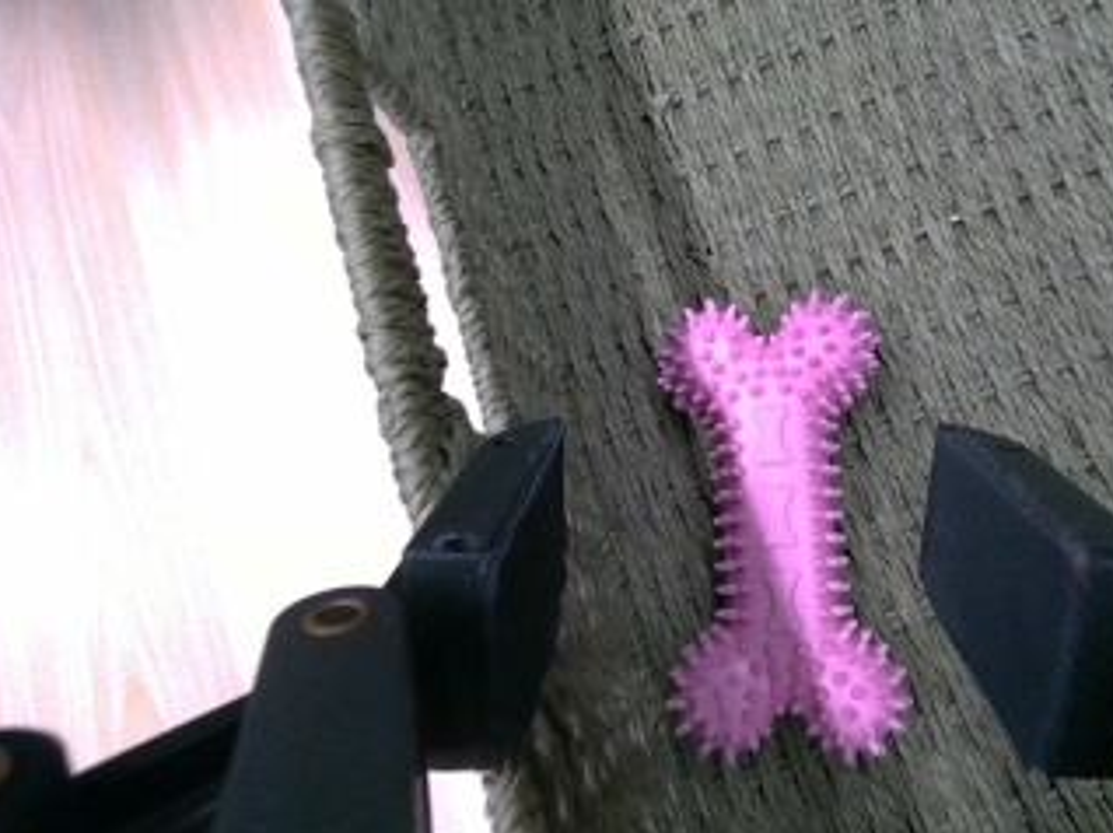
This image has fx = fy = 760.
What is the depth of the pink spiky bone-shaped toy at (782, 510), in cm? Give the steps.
Real size ≈ 9.3 cm
Opposite edges: (777, 331), (789, 709)
Size in the image = √((789 − 777)² + (709 − 331)²) = 378 px
Depth = focal length × real size ÷ size in the image = 760 × 9.3 ÷ 378 = 18.7 cm
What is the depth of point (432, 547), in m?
0.071
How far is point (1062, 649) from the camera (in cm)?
7.2
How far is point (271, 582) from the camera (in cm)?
24.5
